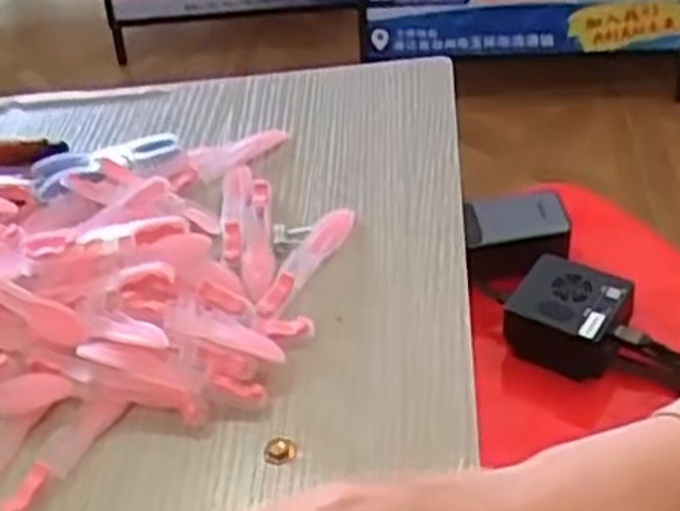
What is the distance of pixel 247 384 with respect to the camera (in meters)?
0.36

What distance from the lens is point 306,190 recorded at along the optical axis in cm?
46.3

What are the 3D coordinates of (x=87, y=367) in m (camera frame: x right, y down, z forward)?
(-0.102, 0.045, 0.370)

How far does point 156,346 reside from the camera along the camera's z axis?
36.8cm

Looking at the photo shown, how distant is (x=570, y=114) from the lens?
1800 millimetres

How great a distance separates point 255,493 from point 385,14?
200.9 cm

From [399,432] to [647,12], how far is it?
6.005 ft

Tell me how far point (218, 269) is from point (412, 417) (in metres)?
0.12

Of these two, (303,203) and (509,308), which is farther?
(509,308)

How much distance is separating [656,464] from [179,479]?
0.563ft

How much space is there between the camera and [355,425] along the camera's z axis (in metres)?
0.36

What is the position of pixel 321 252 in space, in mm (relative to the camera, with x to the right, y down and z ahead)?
(-8, -1, 415)

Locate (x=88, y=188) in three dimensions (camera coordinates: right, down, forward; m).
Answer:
(-0.126, -0.033, 0.457)

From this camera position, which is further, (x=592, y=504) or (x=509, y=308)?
(x=509, y=308)

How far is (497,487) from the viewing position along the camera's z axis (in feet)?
0.93

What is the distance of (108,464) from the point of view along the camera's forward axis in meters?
0.36

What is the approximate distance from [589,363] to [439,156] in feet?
1.03

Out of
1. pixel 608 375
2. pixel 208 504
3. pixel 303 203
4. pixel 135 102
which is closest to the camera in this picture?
pixel 208 504

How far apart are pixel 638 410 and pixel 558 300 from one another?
10.3cm

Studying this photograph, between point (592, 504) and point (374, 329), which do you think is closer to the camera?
point (592, 504)

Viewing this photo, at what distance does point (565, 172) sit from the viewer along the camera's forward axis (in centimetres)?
183.8

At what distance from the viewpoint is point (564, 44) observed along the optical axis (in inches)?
95.58

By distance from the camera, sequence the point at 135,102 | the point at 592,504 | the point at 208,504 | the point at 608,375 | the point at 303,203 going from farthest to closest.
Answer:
1. the point at 608,375
2. the point at 135,102
3. the point at 303,203
4. the point at 208,504
5. the point at 592,504
